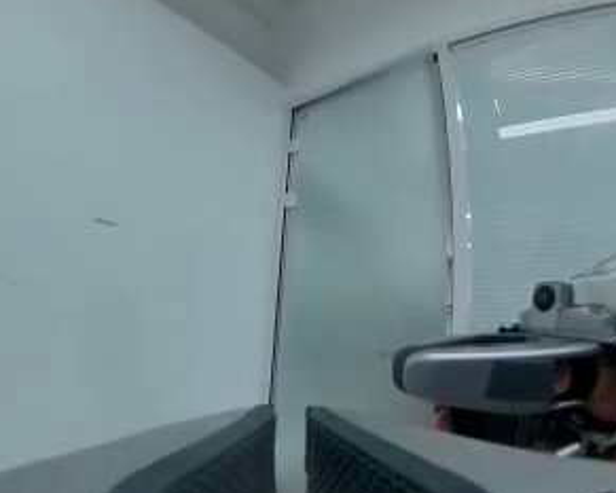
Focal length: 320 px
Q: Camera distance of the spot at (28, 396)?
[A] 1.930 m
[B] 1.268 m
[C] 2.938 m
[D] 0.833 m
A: [D] 0.833 m
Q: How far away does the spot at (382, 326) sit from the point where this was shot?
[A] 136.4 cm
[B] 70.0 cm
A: [A] 136.4 cm
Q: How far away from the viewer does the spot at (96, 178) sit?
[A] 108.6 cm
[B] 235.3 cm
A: [A] 108.6 cm
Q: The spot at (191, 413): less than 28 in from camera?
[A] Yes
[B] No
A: [B] No
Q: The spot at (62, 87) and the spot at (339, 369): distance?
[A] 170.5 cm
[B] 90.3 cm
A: [A] 170.5 cm
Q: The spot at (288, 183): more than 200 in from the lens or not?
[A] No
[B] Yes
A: [A] No
